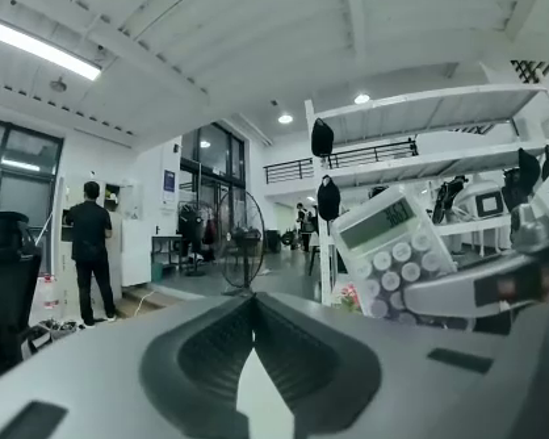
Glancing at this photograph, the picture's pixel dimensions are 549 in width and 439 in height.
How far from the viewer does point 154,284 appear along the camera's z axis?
2.685 m

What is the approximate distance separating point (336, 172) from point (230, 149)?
5.873m

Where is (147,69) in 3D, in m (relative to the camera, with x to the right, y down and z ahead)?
(-1.213, -1.459, 1.375)

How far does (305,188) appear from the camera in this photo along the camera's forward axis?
23.404ft

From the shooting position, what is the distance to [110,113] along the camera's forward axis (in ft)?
6.991

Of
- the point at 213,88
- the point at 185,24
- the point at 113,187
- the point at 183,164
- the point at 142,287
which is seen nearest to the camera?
the point at 185,24

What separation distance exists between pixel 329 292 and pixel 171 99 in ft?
9.310

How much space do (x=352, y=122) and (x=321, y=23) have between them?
1045 mm

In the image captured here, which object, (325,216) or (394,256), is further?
(325,216)

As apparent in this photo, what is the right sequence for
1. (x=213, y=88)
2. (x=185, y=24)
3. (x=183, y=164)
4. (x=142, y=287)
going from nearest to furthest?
1. (x=185, y=24)
2. (x=213, y=88)
3. (x=142, y=287)
4. (x=183, y=164)

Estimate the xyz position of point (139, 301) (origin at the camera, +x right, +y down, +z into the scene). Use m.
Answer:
(-1.765, 1.147, 2.233)

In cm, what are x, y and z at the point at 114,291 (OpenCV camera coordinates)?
(-222.0, 107.9, 224.4)

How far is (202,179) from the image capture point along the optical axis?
5.186 meters

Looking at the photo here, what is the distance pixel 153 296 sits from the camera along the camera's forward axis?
7.840 feet

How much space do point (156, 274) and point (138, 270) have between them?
34.3cm

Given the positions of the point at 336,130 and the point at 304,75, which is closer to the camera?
the point at 336,130

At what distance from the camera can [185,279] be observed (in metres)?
3.129

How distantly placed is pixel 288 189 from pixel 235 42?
5.852 meters

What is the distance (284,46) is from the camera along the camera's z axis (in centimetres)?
158.0

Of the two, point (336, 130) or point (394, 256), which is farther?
point (336, 130)

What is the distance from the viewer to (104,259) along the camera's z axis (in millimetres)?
1807

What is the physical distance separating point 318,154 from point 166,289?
8.835 ft

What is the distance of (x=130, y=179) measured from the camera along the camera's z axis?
9.604 feet
